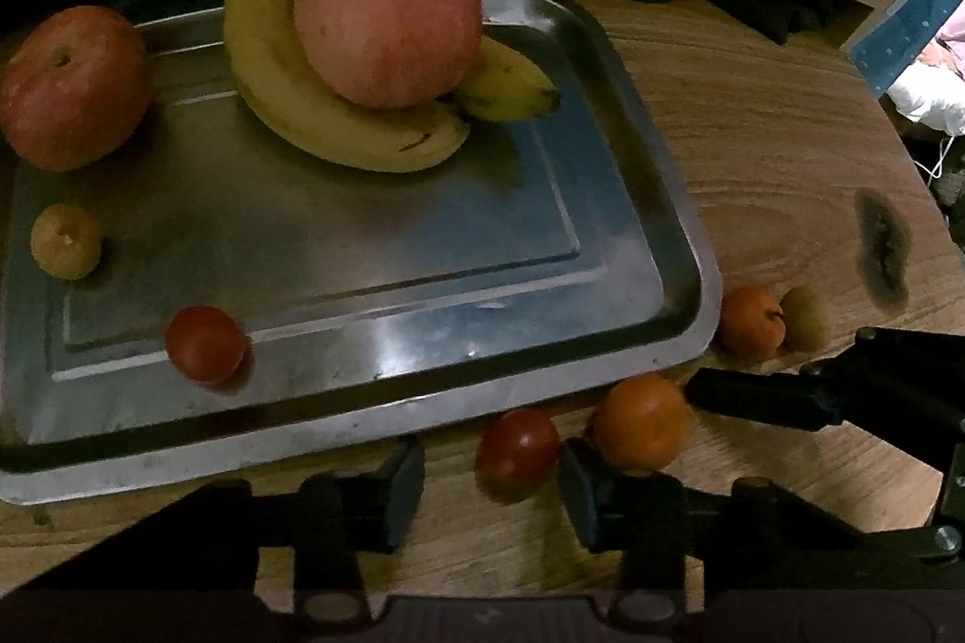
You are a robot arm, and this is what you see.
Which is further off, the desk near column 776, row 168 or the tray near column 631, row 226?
desk

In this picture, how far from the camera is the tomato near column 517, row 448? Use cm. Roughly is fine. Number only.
16

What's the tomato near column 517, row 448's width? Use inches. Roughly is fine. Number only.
1

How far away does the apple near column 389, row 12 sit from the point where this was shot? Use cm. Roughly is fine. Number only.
14

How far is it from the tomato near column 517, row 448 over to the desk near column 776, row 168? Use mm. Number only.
216

